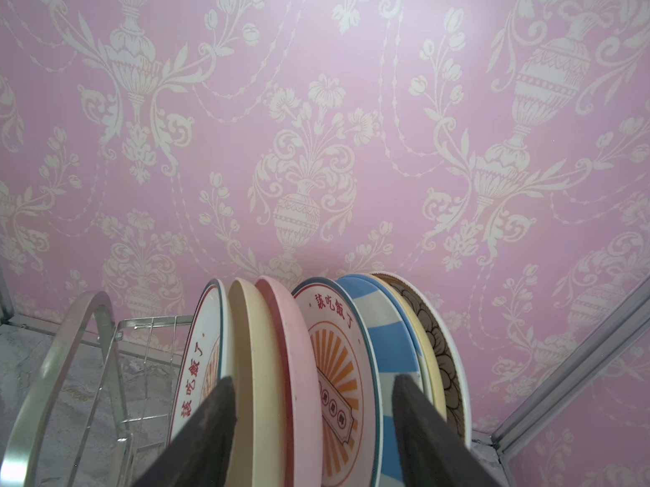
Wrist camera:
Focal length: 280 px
> I need to center on the sunburst plate at (x=336, y=362). Shift left or right?
right
> What is the remaining forward travel for the fingers to reach the sunburst plate at (x=336, y=362) (cm)?
roughly 11.5 cm
> how far forward must the claw go to be level with the cream plate at (x=253, y=333)
Give it in cm.
roughly 7.0 cm
> Tell me whether the cream plate at (x=253, y=333) is left or right of the end effector.
left
